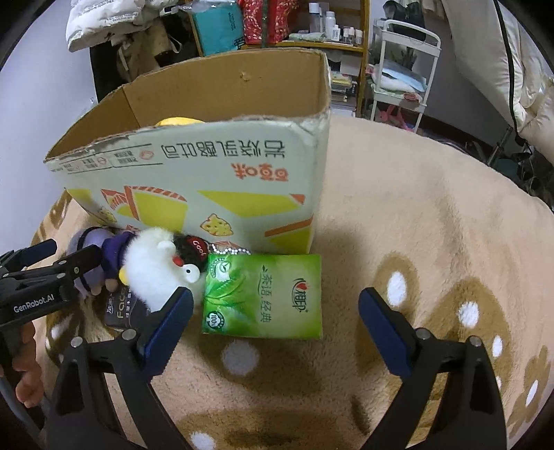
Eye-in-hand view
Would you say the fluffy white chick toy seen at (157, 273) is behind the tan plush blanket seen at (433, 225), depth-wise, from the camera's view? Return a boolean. false
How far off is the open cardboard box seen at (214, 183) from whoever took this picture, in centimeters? 10.0 centimeters
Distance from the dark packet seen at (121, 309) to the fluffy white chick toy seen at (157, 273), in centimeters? 6.4 centimeters
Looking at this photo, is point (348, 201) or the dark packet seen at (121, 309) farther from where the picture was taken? point (348, 201)
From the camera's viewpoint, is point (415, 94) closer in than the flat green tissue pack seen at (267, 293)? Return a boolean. false
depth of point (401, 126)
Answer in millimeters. 793 millimeters
